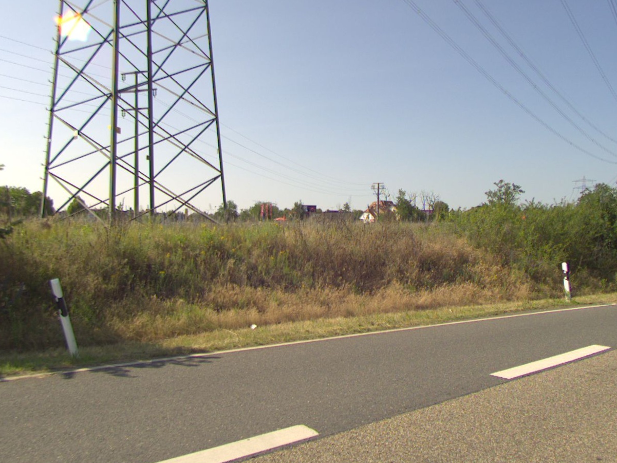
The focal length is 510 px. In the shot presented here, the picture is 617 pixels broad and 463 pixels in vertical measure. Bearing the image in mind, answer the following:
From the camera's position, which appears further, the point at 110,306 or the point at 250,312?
the point at 250,312

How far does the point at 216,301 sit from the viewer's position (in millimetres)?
10890

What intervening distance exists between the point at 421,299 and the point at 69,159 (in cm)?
1988

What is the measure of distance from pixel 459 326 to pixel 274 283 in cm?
460

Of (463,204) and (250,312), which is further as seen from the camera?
(463,204)

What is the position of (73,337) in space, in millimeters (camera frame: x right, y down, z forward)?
(-3772, 1636, 8088)

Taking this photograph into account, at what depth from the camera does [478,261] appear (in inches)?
694

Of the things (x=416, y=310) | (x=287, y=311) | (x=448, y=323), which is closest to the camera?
(x=448, y=323)

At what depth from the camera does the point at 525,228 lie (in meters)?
20.3

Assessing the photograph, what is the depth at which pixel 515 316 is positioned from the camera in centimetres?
1133

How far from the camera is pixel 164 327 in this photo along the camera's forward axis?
910 cm

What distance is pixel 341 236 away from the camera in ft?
50.4

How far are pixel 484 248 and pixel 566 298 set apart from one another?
166 inches

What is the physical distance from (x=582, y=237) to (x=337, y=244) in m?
13.0

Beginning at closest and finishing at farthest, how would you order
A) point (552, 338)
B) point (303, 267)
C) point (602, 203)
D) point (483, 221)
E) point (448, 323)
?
point (552, 338) < point (448, 323) < point (303, 267) < point (483, 221) < point (602, 203)

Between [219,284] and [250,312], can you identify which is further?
[219,284]

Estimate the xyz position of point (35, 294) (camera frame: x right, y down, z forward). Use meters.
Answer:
(-5.00, 1.10, 9.21)

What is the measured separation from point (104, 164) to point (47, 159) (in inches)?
223

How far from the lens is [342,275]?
13.5 metres

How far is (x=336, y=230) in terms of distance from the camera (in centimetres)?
1534

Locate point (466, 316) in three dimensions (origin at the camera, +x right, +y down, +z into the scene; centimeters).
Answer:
(348, 181, 1126)

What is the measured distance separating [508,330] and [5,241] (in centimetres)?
936

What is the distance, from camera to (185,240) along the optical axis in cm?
1220
